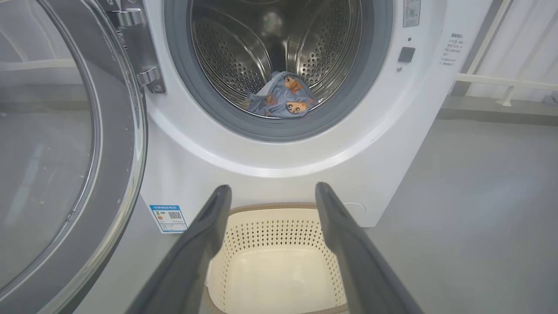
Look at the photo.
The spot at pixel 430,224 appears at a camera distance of 600 millimeters.
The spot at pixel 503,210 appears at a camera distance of 648 millimeters.
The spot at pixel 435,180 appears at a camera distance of 759 millimeters.
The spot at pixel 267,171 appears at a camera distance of 433 millimeters.
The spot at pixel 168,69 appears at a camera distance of 310 millimeters.
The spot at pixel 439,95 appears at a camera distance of 346 millimeters.
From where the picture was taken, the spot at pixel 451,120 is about 1212 millimeters away.
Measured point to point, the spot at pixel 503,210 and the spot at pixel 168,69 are 1009 millimeters apart.
